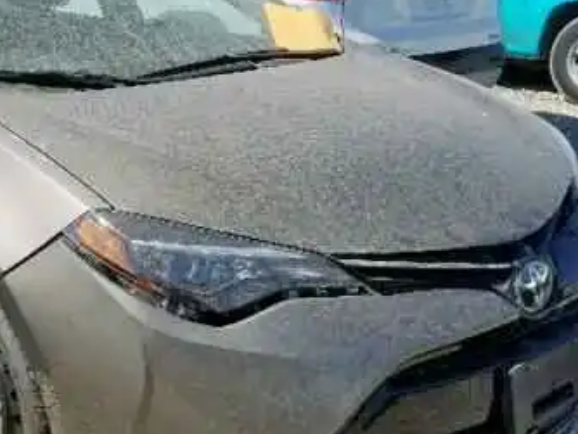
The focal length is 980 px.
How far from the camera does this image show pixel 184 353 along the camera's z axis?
2.03 meters

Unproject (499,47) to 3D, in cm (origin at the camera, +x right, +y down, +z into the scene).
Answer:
(133, -108, 637)

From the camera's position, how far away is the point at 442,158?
2550mm

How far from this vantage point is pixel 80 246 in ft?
7.04

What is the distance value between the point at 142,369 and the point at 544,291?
0.94m

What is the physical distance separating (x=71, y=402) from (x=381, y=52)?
190 cm

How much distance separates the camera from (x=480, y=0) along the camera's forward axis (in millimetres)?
6287

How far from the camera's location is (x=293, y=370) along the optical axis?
2020mm

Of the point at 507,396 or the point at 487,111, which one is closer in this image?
the point at 507,396

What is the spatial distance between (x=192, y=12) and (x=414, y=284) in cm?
163

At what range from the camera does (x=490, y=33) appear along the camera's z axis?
635cm

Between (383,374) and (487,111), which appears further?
(487,111)

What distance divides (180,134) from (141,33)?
0.80 metres

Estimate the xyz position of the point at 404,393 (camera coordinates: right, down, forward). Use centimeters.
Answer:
(24, 37, 210)

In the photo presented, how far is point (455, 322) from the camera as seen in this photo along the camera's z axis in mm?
2134

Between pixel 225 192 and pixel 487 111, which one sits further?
pixel 487 111

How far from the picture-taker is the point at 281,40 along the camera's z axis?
135 inches

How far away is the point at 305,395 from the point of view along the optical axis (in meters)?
2.02

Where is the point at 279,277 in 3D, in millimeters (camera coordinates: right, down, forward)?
(-21, 129, 2089)

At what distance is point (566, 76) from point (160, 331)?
6.73m

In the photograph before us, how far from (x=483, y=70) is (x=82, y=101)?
4039mm
